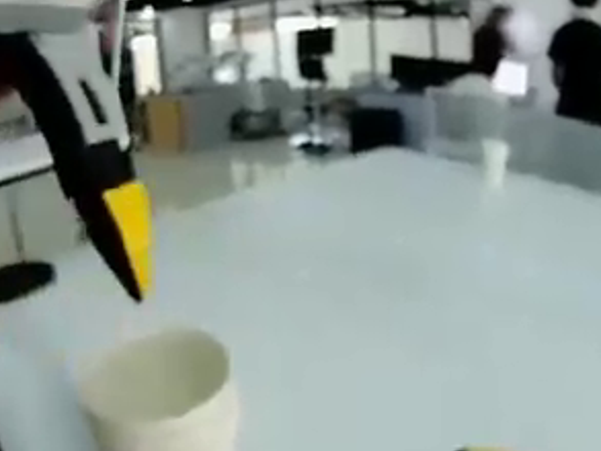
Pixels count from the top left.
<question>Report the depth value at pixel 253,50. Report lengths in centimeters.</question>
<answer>Looks like 562.6cm.</answer>
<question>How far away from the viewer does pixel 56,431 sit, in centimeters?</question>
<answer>Somewhere near 26.3cm.</answer>
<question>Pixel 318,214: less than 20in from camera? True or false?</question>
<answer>false</answer>
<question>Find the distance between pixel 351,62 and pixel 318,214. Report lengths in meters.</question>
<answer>~5.365m</answer>
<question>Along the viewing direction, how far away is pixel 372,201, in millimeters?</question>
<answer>The depth is 795mm.</answer>
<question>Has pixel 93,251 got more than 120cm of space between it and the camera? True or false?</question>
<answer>false</answer>
